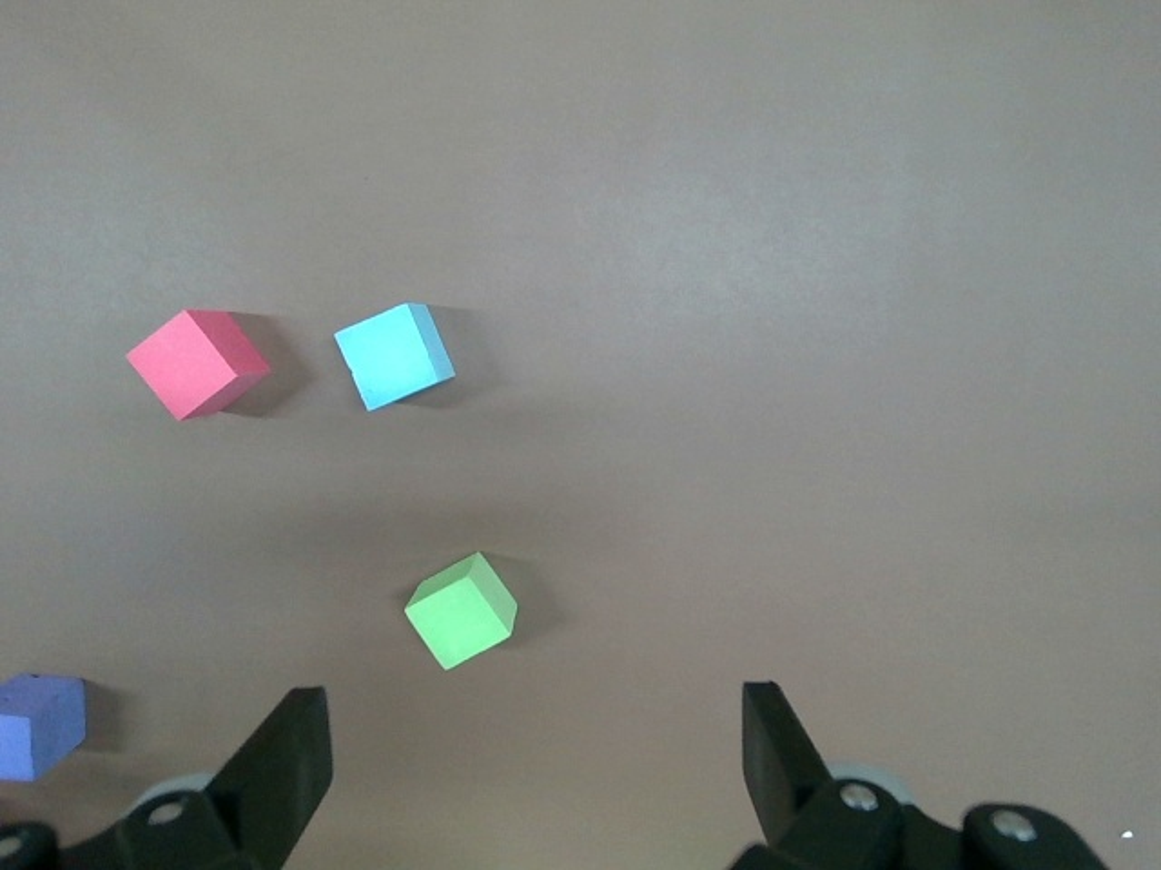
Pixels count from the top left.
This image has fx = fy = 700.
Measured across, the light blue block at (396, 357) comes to 72 mm.
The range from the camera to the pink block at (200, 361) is 504 mm.
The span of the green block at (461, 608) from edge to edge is 75 mm.
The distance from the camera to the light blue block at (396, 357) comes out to 502 mm.
